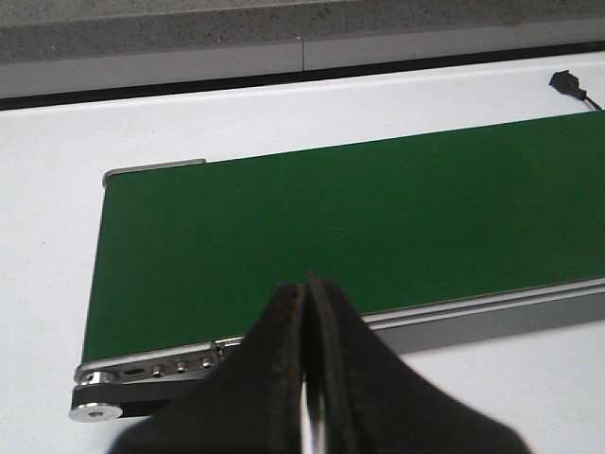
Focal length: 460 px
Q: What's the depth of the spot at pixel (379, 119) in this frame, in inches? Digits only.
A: 19.6
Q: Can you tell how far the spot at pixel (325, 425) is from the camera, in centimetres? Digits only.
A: 8.2
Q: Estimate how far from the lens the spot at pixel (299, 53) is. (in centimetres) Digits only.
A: 51.9
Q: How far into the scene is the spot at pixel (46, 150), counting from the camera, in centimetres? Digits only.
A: 47.9
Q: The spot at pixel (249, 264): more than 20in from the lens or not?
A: no
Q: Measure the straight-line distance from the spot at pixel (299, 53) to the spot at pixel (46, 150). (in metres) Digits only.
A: 0.285
